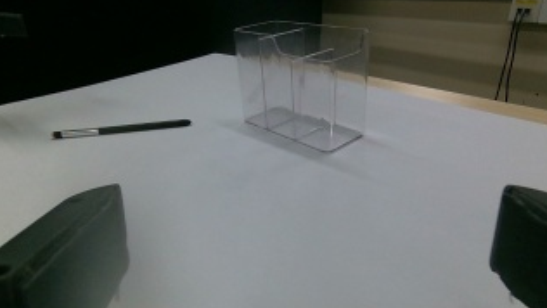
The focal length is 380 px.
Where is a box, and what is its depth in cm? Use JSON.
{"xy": [302, 59], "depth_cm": 31.7}
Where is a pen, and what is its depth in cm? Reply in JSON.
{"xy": [175, 123], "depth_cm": 42.1}
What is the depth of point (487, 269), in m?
0.210
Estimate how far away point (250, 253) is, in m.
0.235
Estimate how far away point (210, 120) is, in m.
0.433
